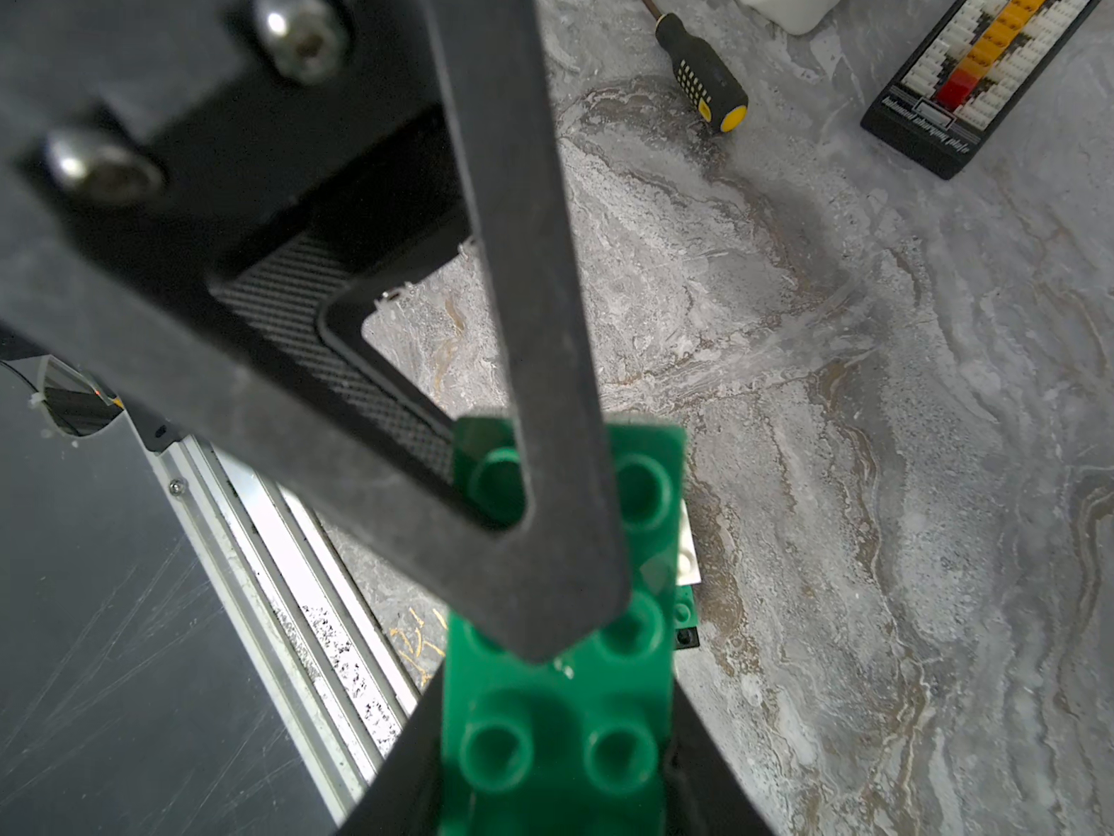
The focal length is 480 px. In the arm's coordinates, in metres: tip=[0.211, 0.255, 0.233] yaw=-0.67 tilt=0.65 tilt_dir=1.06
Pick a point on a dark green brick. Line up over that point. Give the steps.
Dark green brick: at (563, 752)
Where the gripper would land: (559, 672)
Offset right in the image ≈ 0.005 m
Offset up in the image ≈ 0.000 m
Image right, in the arm's axes = (cos(yaw), sin(yaw)) = (cos(-0.67), sin(-0.67)) = (0.784, -0.621)
Image up, in the arm's axes = (-sin(yaw), cos(yaw)) = (0.621, 0.784)
Move = offset right × image right + offset up × image up = 0.005 × (0.784, -0.621) + 0.000 × (0.621, 0.784) = (0.004, -0.003) m
New position = tip + move = (0.211, 0.255) + (0.004, -0.003) = (0.215, 0.252) m
Distance to move = √(0.004² + (-0.003)²) = 0.005 m
Lined up before the move (within 0.02 m)? 0.005 < 0.02, so yes
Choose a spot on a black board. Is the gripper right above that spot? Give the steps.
Black board: at (928, 126)
Where the gripper would land: (559, 672)
Offset right in the image ≈ 0.211 m
Offset up in the image ≈ 0.246 m
Image right, in the arm's axes = (cos(yaw), sin(yaw)) = (cos(-0.67), sin(-0.67)) = (0.784, -0.621)
Image up, in the arm's axes = (-sin(yaw), cos(yaw)) = (0.621, 0.784)
Move = offset right × image right + offset up × image up = 0.211 × (0.784, -0.621) + 0.246 × (0.621, 0.784) = (0.318, 0.062) m
New position = tip + move = (0.211, 0.255) + (0.318, 0.062) = (0.529, 0.317) m
Distance to move = √(0.318² + 0.062²) = 0.324 m
Lined up (within 0.02 m)? 0.324 ≥ 0.02, so no
